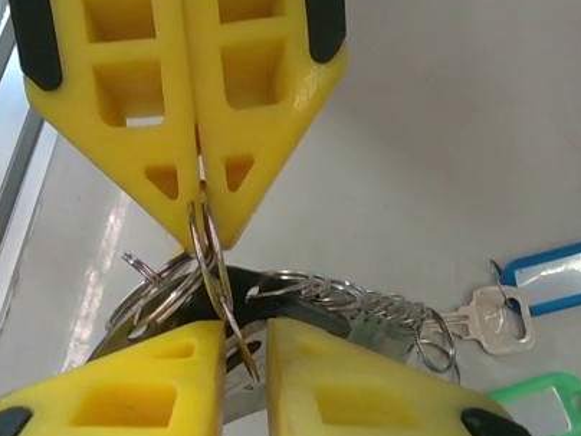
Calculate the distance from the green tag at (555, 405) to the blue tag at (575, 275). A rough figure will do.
2 inches
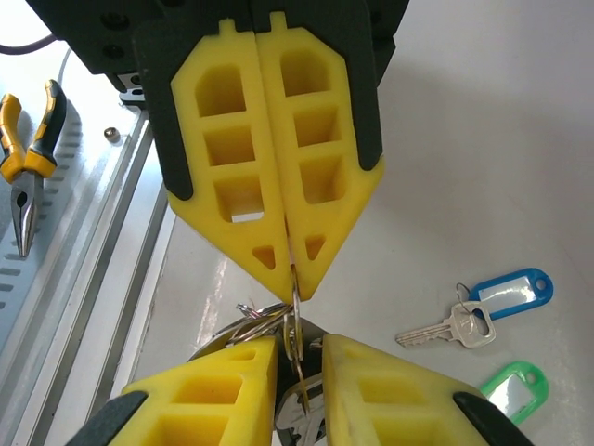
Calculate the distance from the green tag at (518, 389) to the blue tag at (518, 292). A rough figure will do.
2 inches
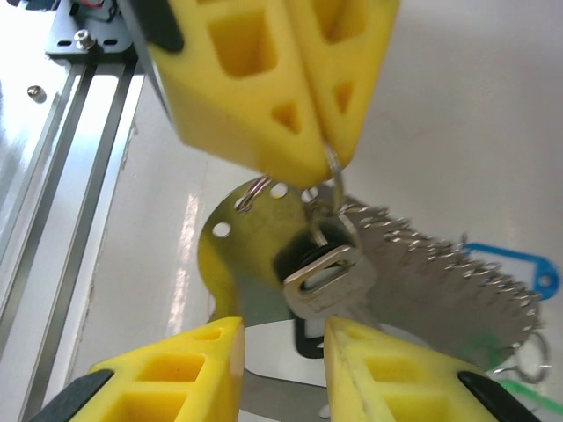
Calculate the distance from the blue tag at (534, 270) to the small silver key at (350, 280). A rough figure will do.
5 inches
